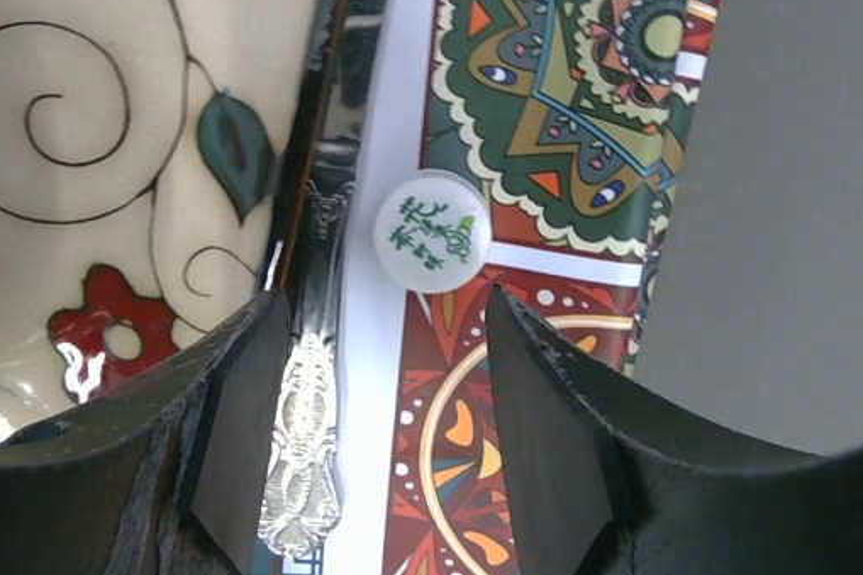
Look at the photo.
Input: How far is the utensil at (299, 513) from where the picture was taken? Tell me briefly.
Output: About 7.3 inches from the camera.
Input: How far is the white cap at (431, 228) from where the picture was taken? Tell me briefly.
Output: About 6.3 inches from the camera.
Input: Determine whether the white cap at (431, 228) is narrower than 2.4 inches. (Y/N)
Output: Y
